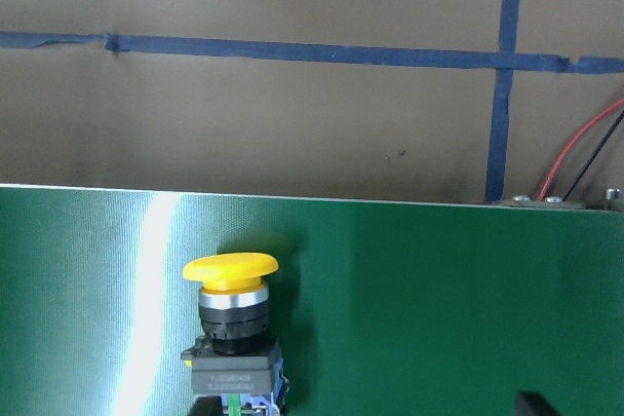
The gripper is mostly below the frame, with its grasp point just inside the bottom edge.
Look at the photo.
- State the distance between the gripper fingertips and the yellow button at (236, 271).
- ~7.7 centimetres.
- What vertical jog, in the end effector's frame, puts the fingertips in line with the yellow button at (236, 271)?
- Up: 3.9 centimetres.
